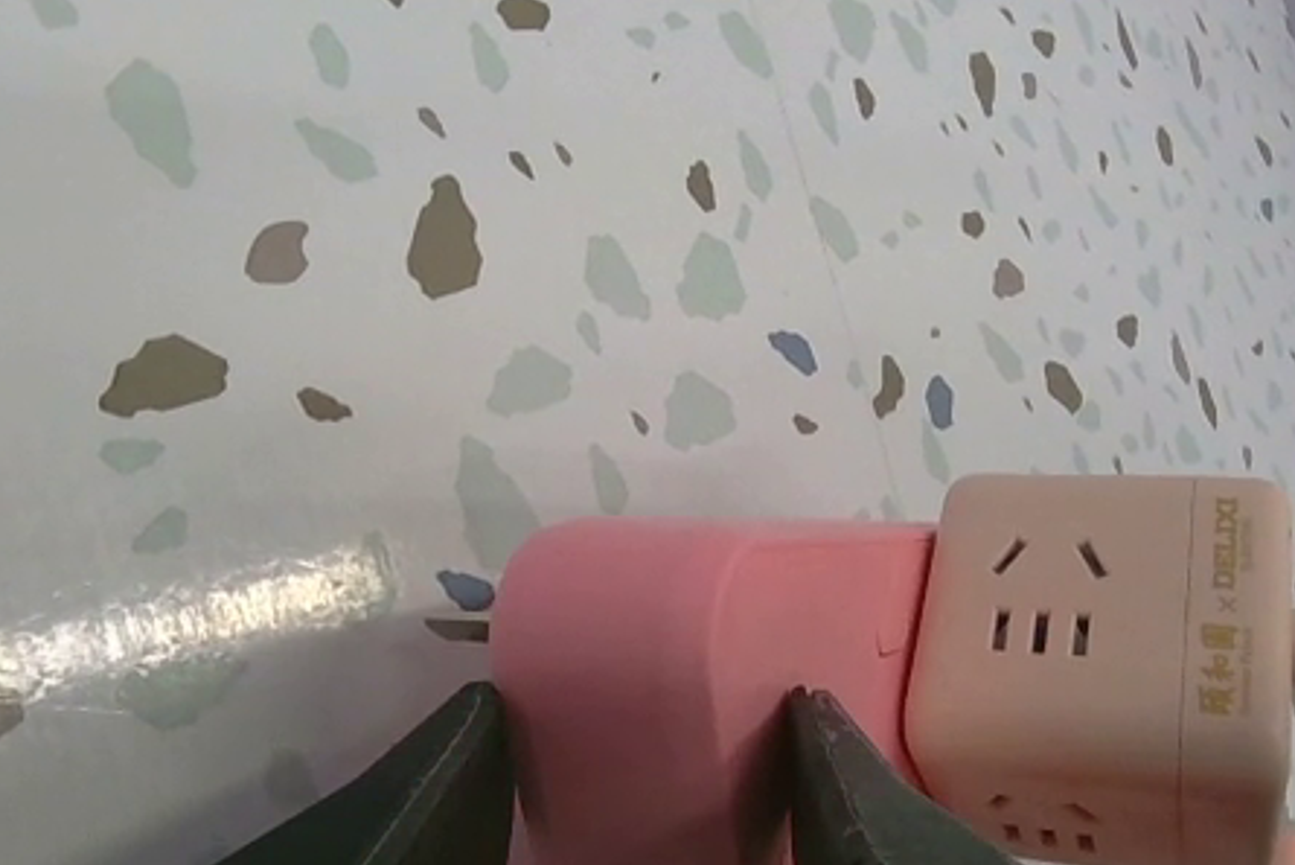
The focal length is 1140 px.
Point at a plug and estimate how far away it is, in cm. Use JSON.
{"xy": [1110, 659], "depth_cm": 17.4}
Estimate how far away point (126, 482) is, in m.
0.16
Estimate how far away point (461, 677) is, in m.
0.19
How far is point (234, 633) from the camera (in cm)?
16.2
